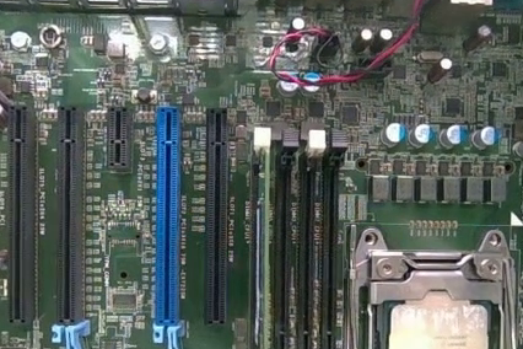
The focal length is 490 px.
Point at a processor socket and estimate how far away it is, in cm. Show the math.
Location: (441, 348)
Opposite edges: (345, 341), (517, 344)
Apparent size = √((517 - 345)² + (344 - 341)²) = 172 px
Actual size ≈ 7.6 cm
Depth = focal length × actual size / apparent size = 490 × 7.6 / 172 = 21.7 cm
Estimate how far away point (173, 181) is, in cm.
20.2
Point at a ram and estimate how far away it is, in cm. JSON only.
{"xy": [270, 290], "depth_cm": 20.9}
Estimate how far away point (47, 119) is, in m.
0.21
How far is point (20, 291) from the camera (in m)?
0.20
